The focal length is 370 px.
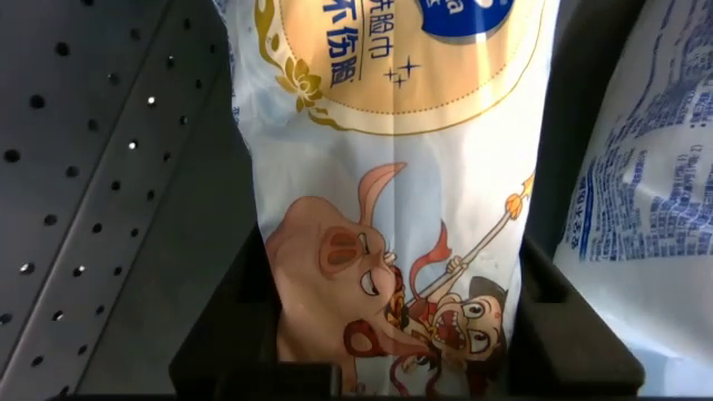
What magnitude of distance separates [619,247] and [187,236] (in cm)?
20.8

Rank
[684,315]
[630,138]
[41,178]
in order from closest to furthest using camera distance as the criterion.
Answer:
[684,315]
[630,138]
[41,178]

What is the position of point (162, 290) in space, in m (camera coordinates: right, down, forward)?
(-0.111, 0.048, 0.216)

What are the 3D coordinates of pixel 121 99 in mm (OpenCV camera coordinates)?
(-113, -53, 182)

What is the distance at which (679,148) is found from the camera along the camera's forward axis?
0.096 metres

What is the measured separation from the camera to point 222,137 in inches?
8.87

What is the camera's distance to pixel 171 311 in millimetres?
212

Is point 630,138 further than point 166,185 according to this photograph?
No

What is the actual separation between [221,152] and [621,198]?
19.9 centimetres

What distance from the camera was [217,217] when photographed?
0.216 metres

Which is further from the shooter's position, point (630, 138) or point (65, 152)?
point (65, 152)

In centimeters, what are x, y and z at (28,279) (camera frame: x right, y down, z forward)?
(-14.7, 3.3, 16.9)

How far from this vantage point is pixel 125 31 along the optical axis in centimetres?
17.4

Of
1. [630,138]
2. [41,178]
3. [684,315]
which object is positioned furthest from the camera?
[41,178]

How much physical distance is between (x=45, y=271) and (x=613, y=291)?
23.2cm

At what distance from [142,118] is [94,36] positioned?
0.042 m

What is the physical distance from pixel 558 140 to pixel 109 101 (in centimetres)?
22.0

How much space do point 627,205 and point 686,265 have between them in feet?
0.087

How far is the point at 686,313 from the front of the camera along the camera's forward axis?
84 mm

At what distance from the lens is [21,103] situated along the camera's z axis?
0.486 ft

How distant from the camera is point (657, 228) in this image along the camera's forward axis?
0.094m

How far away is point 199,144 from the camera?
0.741 ft

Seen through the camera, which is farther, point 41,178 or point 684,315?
point 41,178
